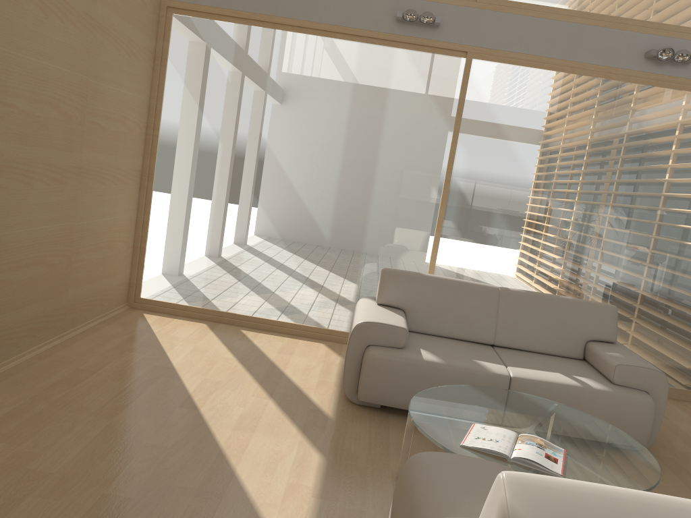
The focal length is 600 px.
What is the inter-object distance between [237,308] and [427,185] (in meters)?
2.01

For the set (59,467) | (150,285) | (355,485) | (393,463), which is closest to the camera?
(59,467)

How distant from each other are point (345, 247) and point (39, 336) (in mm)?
2492

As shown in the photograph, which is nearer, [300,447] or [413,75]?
[300,447]

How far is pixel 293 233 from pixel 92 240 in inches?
64.6

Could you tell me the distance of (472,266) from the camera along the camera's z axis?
5.22 metres

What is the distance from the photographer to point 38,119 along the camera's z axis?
3.57 m

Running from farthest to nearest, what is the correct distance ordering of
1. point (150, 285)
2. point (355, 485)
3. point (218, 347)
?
point (150, 285) → point (218, 347) → point (355, 485)

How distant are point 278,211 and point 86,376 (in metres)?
2.19

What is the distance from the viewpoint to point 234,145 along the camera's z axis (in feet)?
17.1

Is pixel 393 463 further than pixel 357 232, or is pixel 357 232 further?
pixel 357 232

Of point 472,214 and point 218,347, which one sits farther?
point 472,214

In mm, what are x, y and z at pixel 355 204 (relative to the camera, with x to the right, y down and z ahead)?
(91, -475, 5232)

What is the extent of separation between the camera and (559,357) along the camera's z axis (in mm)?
4310

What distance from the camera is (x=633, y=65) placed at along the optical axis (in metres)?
4.94

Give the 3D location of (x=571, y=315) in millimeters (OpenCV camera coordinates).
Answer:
(1649, 412, 4372)

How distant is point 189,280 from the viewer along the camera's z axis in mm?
5395

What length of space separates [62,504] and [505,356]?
9.33ft

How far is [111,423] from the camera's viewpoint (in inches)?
124

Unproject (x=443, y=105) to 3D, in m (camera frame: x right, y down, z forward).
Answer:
(0.83, -1.30, 5.09)

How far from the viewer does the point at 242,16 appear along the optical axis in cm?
505

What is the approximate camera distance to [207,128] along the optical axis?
5216mm

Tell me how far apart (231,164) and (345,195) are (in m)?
1.03
